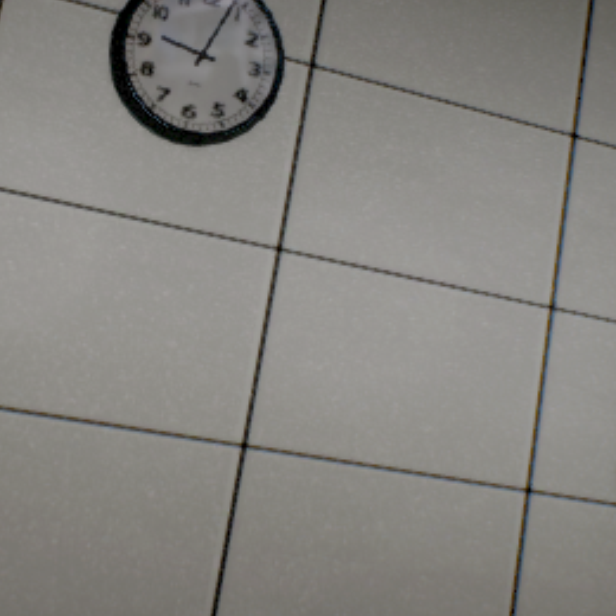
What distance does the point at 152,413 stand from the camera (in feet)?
6.13

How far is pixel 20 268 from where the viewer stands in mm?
1689

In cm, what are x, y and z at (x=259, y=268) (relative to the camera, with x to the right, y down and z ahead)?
(-13, -11, 195)

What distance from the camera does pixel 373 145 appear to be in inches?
80.7

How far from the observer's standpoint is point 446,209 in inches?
85.1

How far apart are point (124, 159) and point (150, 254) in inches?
9.4

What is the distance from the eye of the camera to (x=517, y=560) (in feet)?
7.69

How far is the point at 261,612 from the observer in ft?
6.70

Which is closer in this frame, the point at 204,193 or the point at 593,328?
the point at 204,193

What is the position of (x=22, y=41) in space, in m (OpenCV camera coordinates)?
(-0.67, -0.62, 1.62)

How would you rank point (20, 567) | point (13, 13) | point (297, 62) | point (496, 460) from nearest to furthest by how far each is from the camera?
point (13, 13) → point (20, 567) → point (297, 62) → point (496, 460)

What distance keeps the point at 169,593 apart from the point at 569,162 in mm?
1566

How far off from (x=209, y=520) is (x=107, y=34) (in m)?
1.20

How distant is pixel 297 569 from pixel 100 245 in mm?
936

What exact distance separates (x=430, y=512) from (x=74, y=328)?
1049 millimetres

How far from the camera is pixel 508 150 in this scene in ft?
7.31

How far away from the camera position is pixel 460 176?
2170mm

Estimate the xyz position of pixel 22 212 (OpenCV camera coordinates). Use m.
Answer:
(-0.66, -0.22, 1.68)

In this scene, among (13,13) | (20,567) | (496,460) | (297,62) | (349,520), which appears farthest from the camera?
(496,460)

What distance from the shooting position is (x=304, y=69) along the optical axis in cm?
194

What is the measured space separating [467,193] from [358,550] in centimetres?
96

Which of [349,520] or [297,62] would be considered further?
[349,520]
